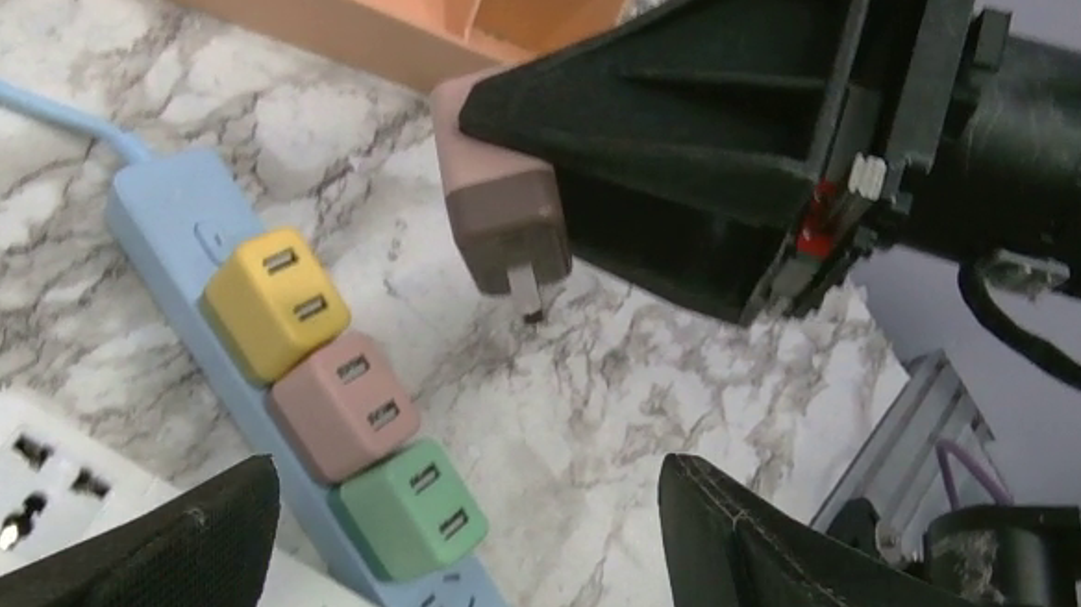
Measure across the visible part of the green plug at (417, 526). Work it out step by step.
True size ≈ 3.9 cm
Edge pixels: (380, 463), (441, 567)
Size in pixels = √((441 - 380)² + (567 - 463)²) = 121 px
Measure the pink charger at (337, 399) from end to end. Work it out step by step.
True size ≈ 4.0 cm
Edge pixels: (309, 357), (378, 460)
Size in pixels = √((378 - 309)² + (460 - 357)²) = 124 px
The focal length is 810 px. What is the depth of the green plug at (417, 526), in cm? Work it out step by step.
Distance from the camera = focal length · true size / size in pixels = 810 · 3.9 / 121 = 26.1 cm
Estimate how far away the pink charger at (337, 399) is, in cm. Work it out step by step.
Distance from the camera = focal length · true size / size in pixels = 810 · 4.0 / 124 = 26.1 cm
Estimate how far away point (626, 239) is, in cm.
22.6
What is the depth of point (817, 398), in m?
0.555
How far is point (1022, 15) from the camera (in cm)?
53.6
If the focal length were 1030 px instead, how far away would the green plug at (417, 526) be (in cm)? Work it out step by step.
Distance from the camera = focal length · true size / size in pixels = 1030 · 3.9 / 121 = 33.2 cm
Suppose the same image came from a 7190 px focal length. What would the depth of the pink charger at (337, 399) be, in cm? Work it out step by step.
Distance from the camera = focal length · true size / size in pixels = 7190 · 4.0 / 124 = 231.9 cm
